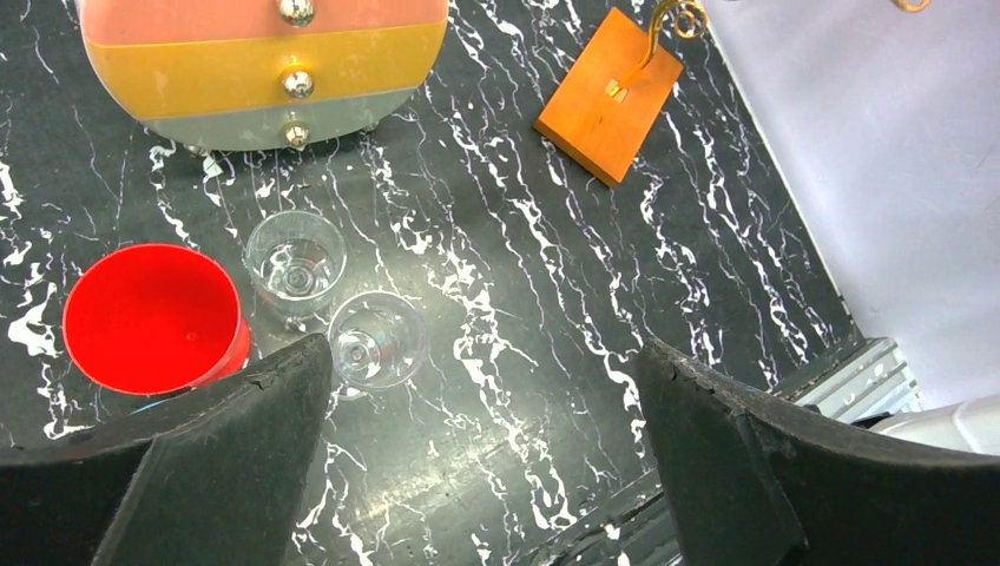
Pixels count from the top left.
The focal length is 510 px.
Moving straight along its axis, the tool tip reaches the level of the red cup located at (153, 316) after 12.0 centimeters.
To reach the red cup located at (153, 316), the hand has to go left.
